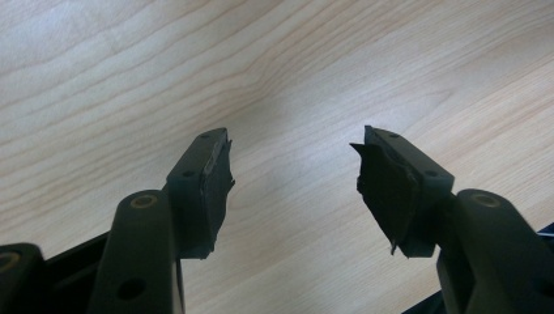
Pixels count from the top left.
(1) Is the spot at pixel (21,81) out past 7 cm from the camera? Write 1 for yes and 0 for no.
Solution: 1
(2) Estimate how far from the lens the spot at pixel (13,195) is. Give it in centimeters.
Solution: About 14.7 cm.
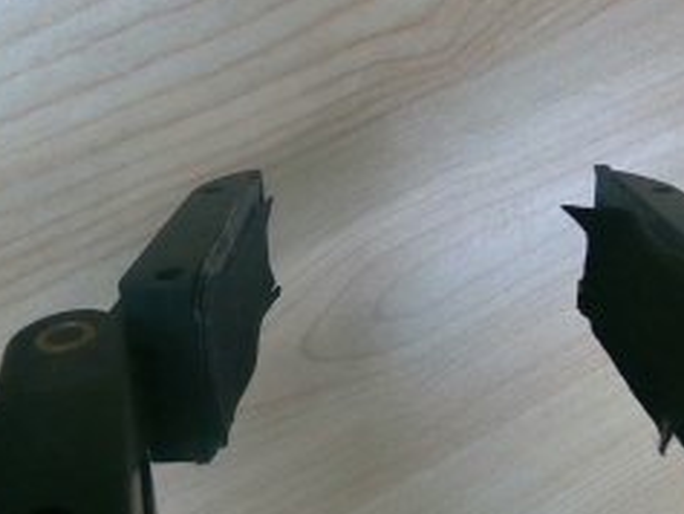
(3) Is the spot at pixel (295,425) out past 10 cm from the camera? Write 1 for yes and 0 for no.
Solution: 1
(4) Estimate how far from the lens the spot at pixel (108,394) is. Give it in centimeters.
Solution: About 6.8 cm.
